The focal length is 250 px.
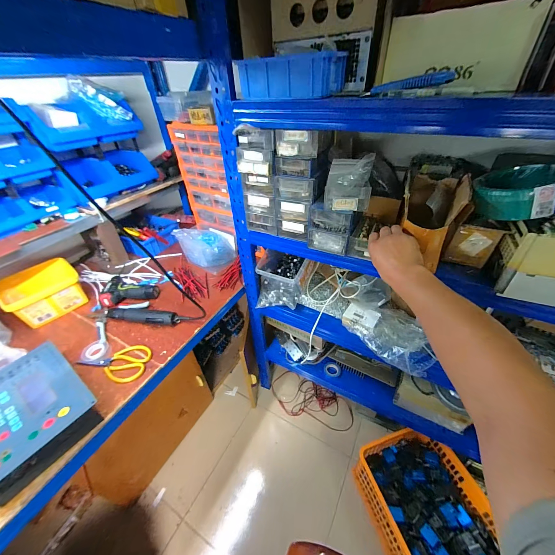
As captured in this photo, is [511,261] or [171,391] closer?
[511,261]

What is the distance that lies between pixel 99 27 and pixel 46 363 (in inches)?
26.68

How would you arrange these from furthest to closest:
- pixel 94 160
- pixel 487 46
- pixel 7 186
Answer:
pixel 94 160
pixel 7 186
pixel 487 46

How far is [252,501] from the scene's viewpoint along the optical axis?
982mm

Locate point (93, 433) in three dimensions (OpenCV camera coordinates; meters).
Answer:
(-0.382, 0.324, 0.516)

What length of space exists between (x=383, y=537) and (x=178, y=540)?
71.1 cm

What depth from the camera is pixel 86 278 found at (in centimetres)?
89.8

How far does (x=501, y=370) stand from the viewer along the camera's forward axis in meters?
0.248

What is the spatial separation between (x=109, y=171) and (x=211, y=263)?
0.515 metres

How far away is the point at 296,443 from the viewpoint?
1102mm

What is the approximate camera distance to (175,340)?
695mm

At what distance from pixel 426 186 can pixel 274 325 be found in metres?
0.705

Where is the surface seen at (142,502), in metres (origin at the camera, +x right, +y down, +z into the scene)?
(-0.515, 0.857, 0.946)

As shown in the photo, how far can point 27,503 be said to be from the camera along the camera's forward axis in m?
0.435

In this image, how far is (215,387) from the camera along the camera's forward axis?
1296 millimetres

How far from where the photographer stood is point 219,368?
1360 millimetres

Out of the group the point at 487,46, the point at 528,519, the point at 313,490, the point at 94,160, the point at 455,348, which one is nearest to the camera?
the point at 528,519

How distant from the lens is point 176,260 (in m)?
0.970

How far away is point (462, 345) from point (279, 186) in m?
0.466

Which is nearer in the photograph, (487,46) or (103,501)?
(487,46)

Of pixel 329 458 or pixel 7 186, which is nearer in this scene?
pixel 7 186

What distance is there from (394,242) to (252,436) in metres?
1.076

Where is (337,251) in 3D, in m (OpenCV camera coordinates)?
(0.143, -0.062, 0.598)
